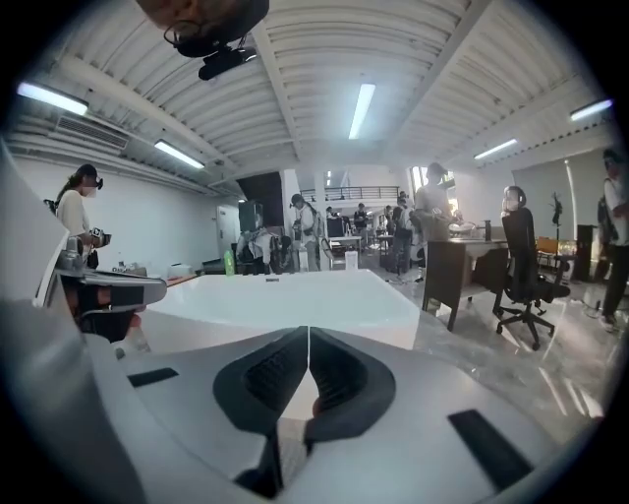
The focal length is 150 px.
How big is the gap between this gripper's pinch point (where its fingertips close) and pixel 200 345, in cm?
64.3

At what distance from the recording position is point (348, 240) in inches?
127.41

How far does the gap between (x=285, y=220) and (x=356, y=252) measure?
2917 mm

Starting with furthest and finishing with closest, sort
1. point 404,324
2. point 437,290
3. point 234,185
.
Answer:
point 234,185
point 437,290
point 404,324

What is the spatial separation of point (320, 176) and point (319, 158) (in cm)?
44.7

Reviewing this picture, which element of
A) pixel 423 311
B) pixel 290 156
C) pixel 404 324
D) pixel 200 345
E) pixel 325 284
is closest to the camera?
pixel 404 324

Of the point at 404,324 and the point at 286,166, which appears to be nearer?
the point at 404,324

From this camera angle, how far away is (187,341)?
0.467m

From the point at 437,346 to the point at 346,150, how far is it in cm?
393.1

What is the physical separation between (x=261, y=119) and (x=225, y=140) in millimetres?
882

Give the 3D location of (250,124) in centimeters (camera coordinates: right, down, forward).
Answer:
(-104.0, -220.8, 192.7)

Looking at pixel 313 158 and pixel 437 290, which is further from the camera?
pixel 313 158

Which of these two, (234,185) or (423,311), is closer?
(423,311)

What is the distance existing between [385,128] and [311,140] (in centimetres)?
151.0

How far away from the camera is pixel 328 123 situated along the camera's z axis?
211.4 centimetres

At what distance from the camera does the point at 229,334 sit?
1.457 ft

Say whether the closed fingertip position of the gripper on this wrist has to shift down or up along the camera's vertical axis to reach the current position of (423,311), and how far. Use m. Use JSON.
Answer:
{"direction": "down", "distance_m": 0.539}

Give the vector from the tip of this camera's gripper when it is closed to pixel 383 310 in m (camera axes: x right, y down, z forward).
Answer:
(0.268, 0.148, 0.382)

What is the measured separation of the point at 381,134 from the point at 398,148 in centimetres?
74.4

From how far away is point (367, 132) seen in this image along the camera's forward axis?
2341mm

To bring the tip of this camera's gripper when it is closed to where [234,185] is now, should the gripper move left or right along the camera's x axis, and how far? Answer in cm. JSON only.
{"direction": "left", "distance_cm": 238.8}

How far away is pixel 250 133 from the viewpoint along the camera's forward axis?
2.159m

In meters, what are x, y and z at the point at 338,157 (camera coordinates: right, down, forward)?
(0.645, -2.341, 3.147)

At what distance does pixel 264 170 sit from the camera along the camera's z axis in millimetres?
3354

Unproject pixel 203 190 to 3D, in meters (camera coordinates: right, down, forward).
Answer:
(-3.085, -1.847, 3.514)

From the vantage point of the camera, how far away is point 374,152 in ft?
10.022

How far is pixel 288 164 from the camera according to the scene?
323.4 centimetres
